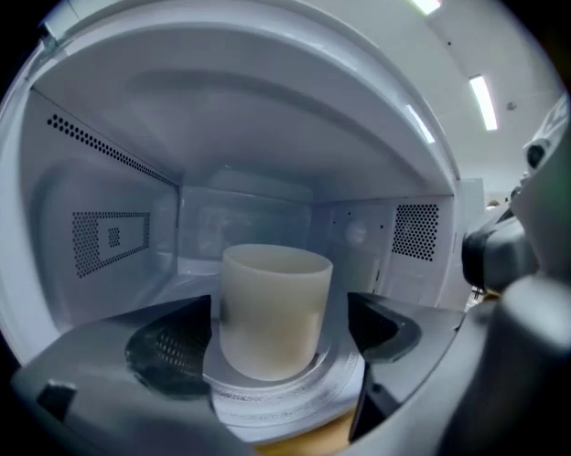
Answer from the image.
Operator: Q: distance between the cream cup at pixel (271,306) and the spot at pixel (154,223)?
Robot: Around 0.23 m
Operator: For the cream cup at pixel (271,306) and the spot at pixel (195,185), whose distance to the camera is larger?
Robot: The spot at pixel (195,185)
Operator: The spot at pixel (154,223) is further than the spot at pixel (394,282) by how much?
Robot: Around 0.04 m
